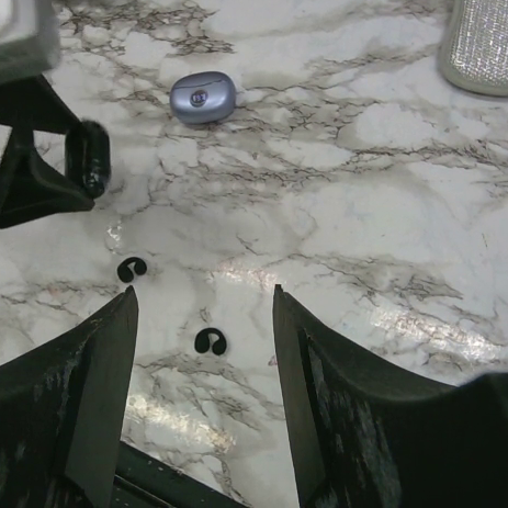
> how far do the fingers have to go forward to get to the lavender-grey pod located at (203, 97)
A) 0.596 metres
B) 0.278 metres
B
